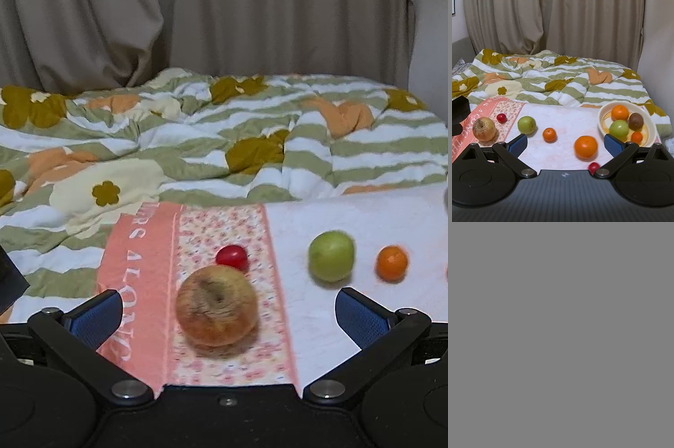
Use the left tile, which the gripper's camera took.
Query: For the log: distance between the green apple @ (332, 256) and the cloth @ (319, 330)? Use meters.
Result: 0.073 meters
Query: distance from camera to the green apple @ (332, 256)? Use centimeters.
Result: 31.8 centimeters
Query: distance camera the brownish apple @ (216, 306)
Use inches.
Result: 10.5 inches
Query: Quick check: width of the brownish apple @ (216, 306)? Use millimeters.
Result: 71 millimeters
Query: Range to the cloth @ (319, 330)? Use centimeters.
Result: 30.2 centimeters
